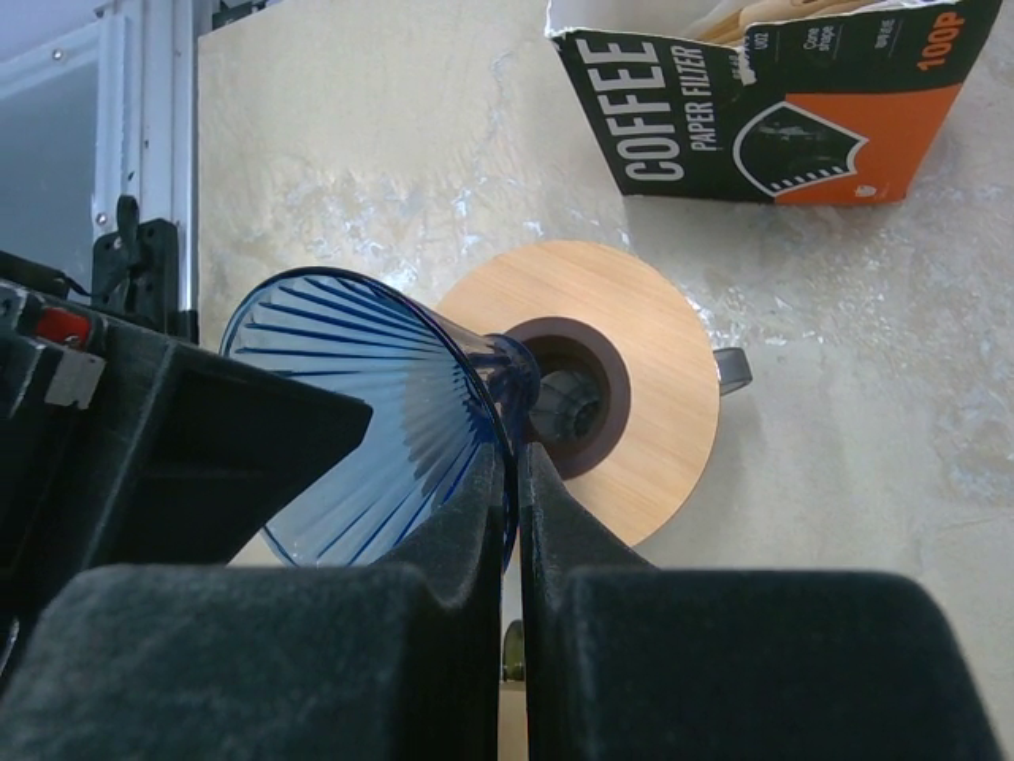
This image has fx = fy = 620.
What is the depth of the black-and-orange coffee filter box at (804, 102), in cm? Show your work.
Real size ≈ 13.0 cm
Opposite edges: (582, 102), (953, 102)
Size in the image = 953 - 582 = 371 px
Distance from the camera = focal length · real size / size in the image = 620 · 13.0 / 371 = 21.7 cm
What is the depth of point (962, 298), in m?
0.272
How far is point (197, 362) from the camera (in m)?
0.121
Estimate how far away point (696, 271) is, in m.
0.312
